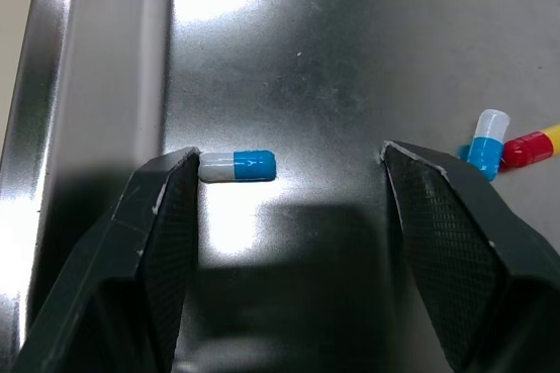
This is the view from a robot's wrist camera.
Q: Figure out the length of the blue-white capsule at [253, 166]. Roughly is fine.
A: 0.02 metres
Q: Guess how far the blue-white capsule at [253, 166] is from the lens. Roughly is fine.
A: 0.10 metres
